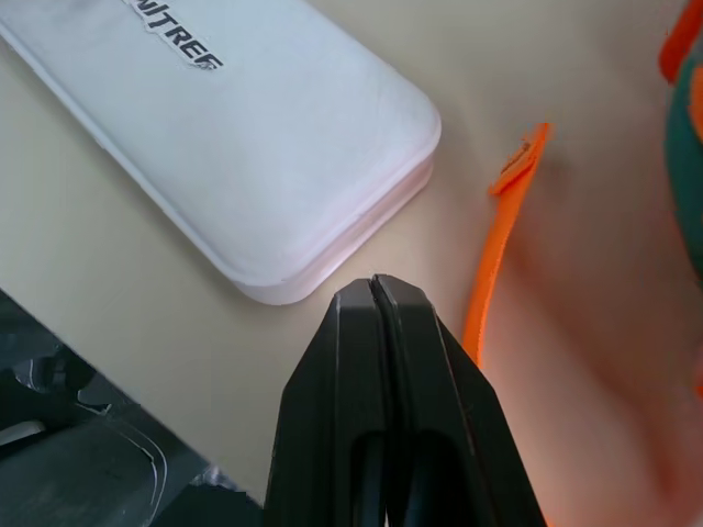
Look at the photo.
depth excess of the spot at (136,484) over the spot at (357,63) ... 13.6 cm
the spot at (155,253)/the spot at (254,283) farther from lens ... the spot at (155,253)
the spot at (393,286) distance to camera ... 8.2 cm
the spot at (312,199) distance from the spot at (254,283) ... 2.6 cm
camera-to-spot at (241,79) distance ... 12.6 cm
